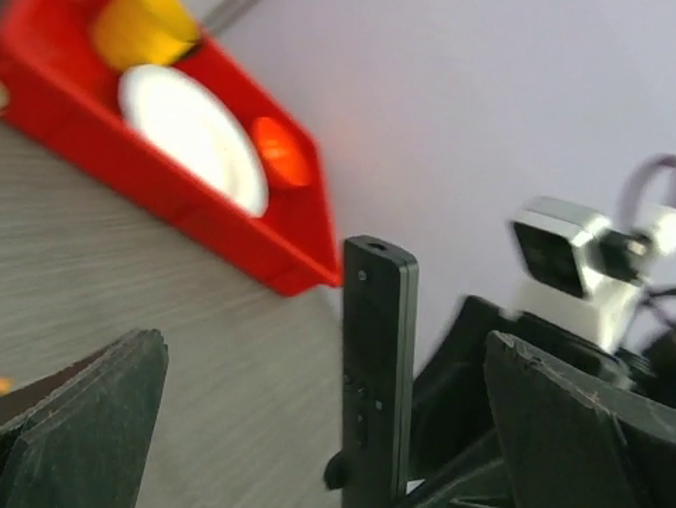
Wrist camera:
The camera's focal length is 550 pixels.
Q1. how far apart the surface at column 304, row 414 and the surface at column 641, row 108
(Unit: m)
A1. 0.564 m.

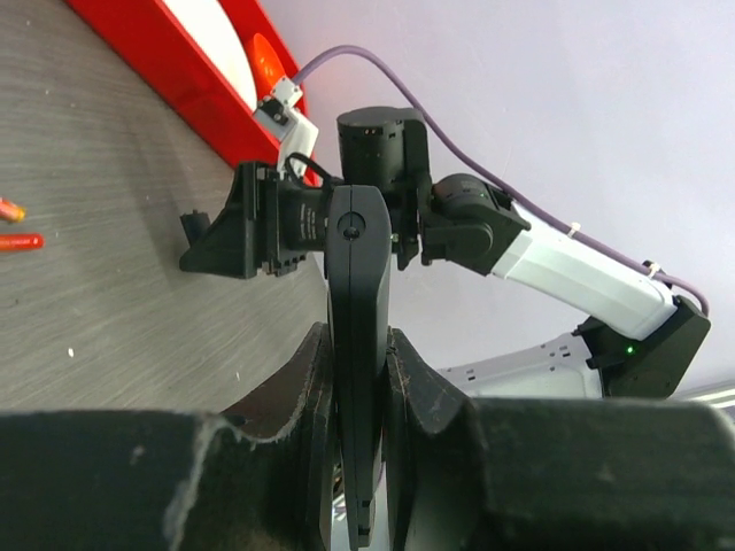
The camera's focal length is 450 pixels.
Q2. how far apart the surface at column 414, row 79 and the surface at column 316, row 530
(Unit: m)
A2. 0.776 m.

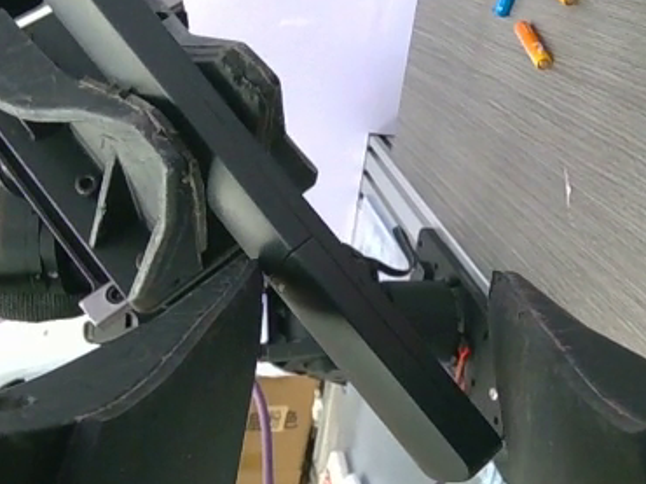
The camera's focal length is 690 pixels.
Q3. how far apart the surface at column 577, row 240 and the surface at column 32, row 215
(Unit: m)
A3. 0.278 m.

